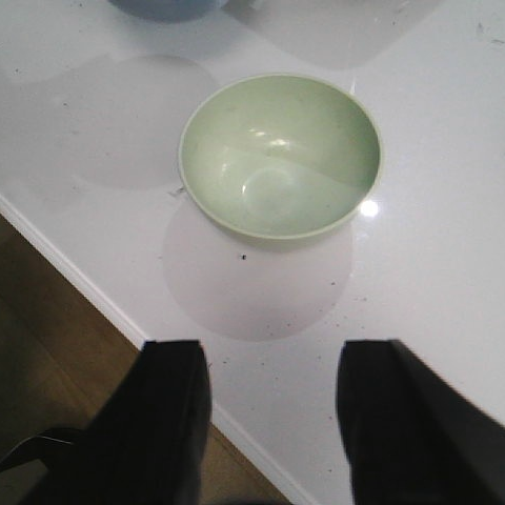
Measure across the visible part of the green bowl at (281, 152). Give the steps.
Real size: about 12.8 cm
Opposite edges: (179, 156), (379, 156)
Size in the image = 379 - 179 = 200 px
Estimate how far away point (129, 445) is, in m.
0.08
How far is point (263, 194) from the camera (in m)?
0.38
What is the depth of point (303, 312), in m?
0.35
